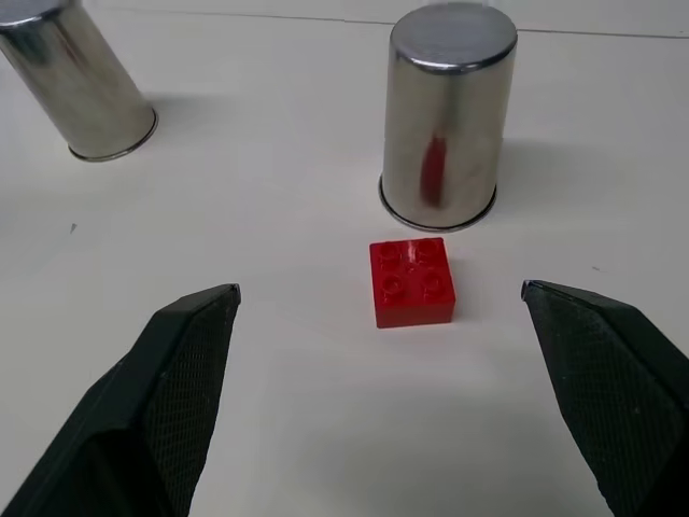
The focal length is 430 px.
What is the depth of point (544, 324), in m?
0.09
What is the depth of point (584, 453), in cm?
7.7
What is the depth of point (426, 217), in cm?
20.4
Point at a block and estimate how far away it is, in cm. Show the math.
Location: (411, 283)
Edges: (409, 239), (417, 324)
Size in pixels = √((417 − 409)² + (324 − 239)²) = 85 px
Real size ≈ 3.5 cm
Depth = focal length × real size ÷ size in pixels = 430 × 3.5 ÷ 85 = 17.7 cm
